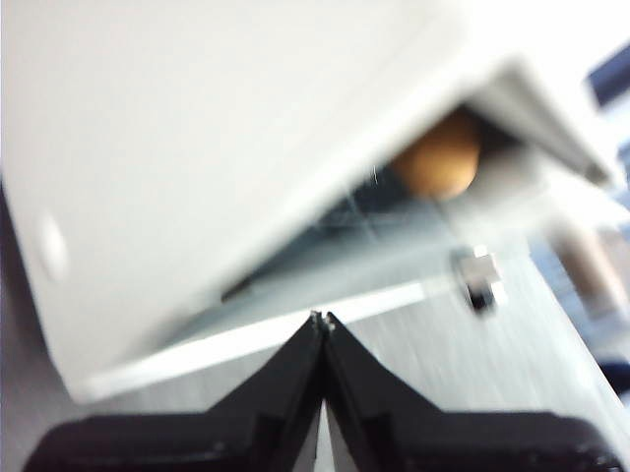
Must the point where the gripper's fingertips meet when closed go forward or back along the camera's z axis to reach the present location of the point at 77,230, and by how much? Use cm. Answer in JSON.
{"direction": "forward", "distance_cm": 2.5}

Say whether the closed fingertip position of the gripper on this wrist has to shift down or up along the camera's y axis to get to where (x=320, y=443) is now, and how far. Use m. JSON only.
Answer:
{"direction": "down", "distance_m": 0.099}

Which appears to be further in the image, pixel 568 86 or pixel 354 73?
pixel 568 86

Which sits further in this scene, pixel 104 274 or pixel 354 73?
pixel 104 274

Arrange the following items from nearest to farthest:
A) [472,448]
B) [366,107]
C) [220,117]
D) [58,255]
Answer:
[472,448] → [366,107] → [220,117] → [58,255]

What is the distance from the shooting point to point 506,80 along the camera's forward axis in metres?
0.112

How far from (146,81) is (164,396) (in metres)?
0.164

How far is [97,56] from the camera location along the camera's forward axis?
0.137 meters

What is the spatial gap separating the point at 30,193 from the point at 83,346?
0.063 m

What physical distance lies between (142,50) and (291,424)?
0.346 feet

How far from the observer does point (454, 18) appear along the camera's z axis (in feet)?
0.256

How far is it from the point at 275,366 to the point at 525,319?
681 millimetres

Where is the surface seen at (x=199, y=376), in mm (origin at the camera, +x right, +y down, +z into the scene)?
(-67, 77, 245)

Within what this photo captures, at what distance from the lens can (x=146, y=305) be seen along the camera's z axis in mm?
130

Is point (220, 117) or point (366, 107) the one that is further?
point (220, 117)

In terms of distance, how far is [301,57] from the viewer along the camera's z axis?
0.094 m

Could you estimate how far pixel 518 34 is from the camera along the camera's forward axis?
0.091 metres

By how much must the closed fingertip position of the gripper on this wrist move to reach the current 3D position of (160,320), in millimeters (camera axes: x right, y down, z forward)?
(-48, -5, 7)

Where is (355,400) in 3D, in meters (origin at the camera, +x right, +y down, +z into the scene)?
(0.006, 0.030, 0.082)

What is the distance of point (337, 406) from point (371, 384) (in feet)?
0.048

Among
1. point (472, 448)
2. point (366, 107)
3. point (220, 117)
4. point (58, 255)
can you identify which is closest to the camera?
point (472, 448)

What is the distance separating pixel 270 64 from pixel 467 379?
42.8 cm

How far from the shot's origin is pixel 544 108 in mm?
126

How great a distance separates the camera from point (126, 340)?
0.138 m

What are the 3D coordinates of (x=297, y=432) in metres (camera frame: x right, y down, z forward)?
(-0.005, 0.037, 0.085)

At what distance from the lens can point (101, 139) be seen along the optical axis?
0.452ft

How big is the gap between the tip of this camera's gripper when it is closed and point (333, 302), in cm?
18.0
